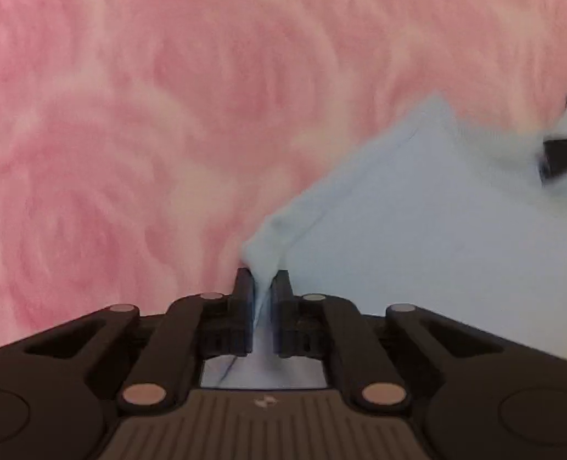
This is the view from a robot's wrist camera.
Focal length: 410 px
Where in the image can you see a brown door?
not visible
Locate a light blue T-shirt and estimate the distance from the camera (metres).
column 465, row 223, 0.191 m
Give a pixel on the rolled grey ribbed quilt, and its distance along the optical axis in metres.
not in the image
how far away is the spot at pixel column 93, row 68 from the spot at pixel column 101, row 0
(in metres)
0.056
